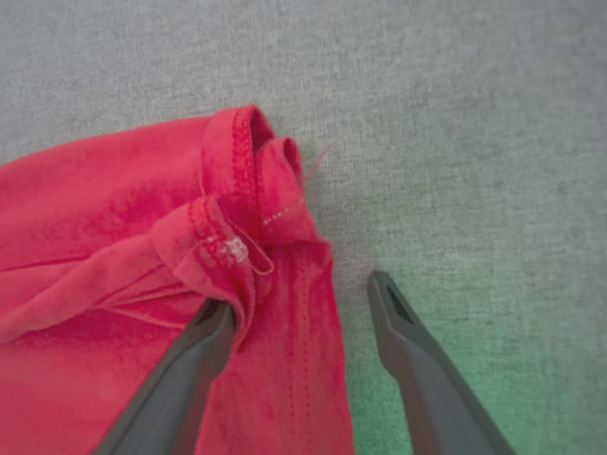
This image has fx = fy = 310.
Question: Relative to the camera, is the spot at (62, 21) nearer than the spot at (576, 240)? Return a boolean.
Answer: False

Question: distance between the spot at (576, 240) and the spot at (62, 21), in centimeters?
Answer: 22.9 cm.

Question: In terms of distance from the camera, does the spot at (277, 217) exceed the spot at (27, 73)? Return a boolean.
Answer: False

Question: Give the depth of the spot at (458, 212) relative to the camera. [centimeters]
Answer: 9.6 cm.

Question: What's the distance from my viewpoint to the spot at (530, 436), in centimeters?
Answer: 8.4 cm.

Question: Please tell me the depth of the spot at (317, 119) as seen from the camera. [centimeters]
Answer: 10.8 cm.

